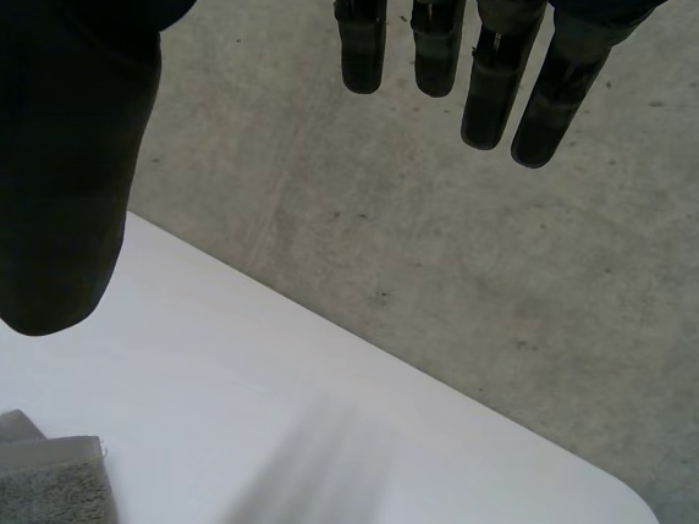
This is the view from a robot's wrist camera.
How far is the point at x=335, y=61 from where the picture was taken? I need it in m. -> Approximately 0.656m.
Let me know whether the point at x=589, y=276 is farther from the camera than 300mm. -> yes
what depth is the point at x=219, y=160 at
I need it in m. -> The camera is 0.732m from the point at x=219, y=160.
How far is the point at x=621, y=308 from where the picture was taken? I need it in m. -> Somewhere near 0.618m.
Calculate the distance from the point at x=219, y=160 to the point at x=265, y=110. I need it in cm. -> Looks like 10.7cm.
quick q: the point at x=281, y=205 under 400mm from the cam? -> no
